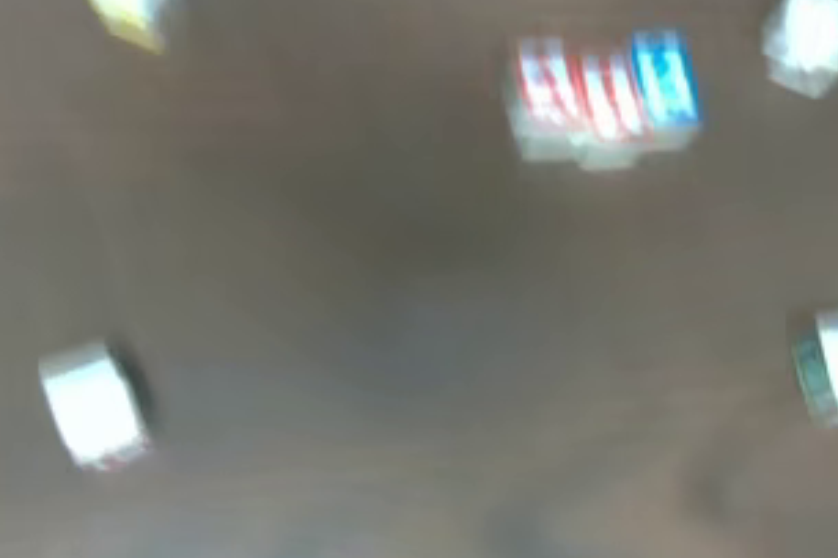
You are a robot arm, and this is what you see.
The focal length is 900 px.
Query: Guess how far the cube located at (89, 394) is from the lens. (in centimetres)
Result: 37.3
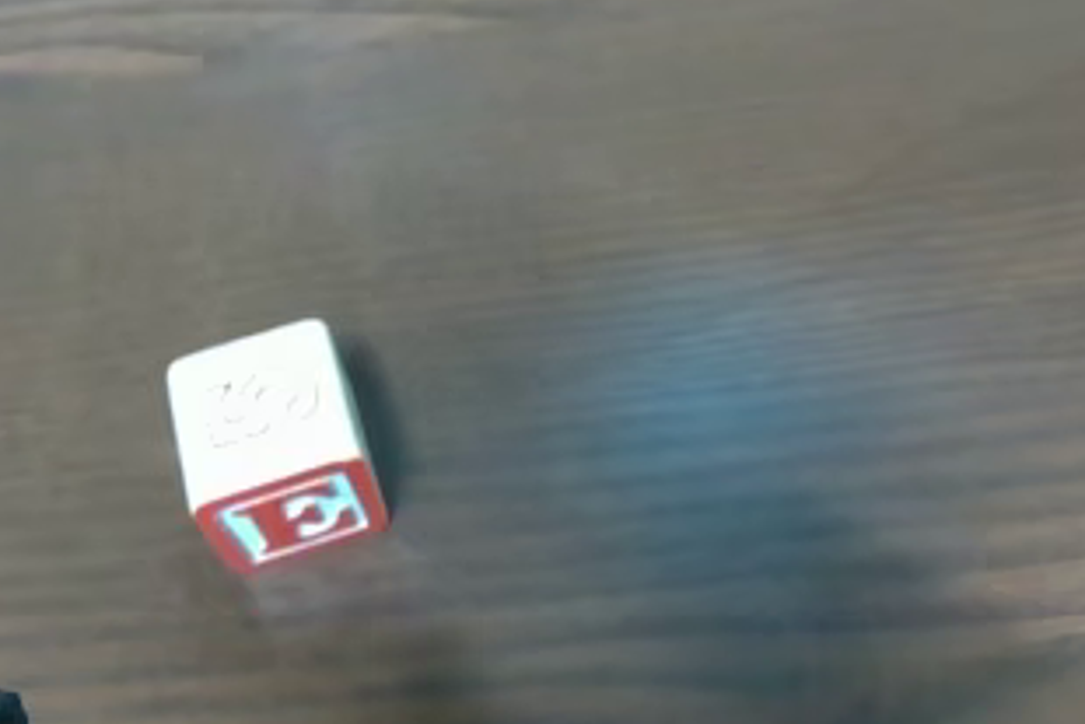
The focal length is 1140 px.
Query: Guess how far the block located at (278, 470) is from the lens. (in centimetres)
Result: 18.7
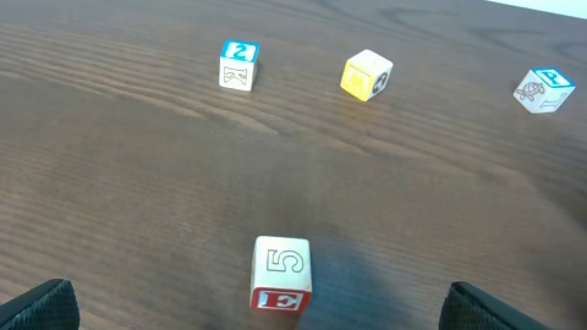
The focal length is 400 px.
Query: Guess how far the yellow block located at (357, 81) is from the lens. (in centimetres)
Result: 35.0
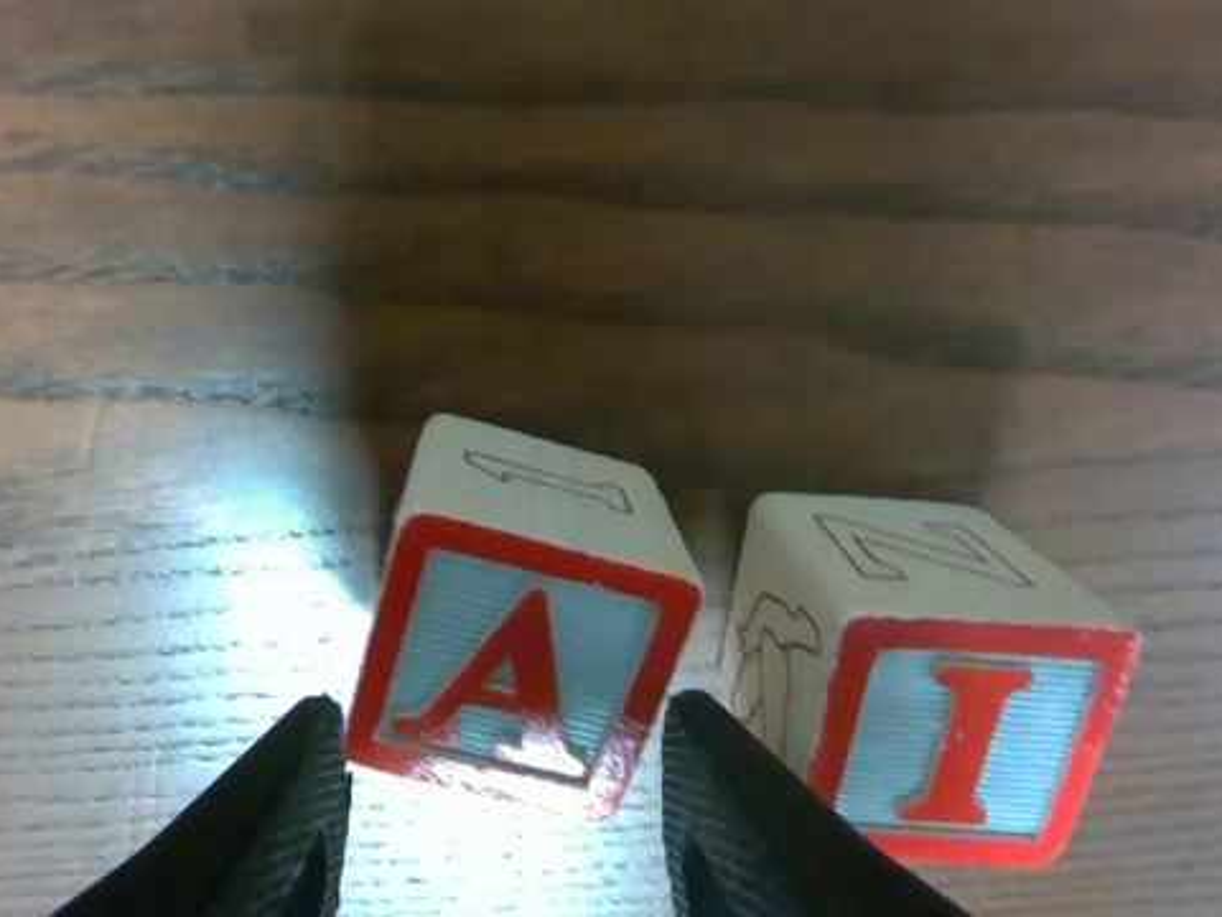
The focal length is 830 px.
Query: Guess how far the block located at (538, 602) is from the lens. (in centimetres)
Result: 7.9
